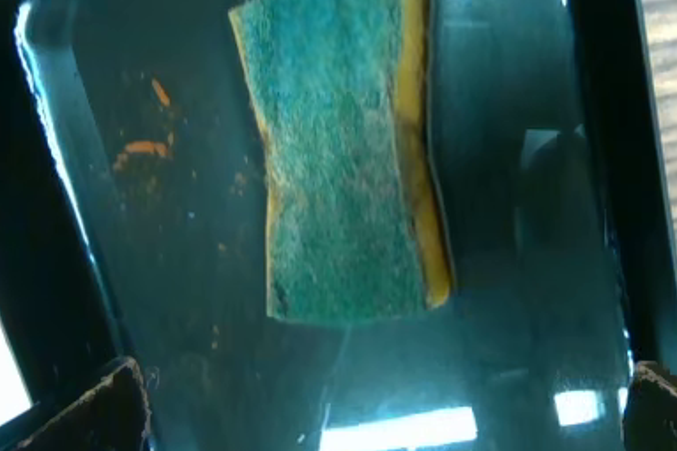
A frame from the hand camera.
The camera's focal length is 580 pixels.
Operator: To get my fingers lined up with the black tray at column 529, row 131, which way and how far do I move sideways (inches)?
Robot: 2 inches right to line up with the black tray.
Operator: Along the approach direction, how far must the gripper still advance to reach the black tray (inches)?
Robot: Roughly 4 inches.
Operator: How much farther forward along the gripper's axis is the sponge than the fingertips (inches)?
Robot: 3 inches.
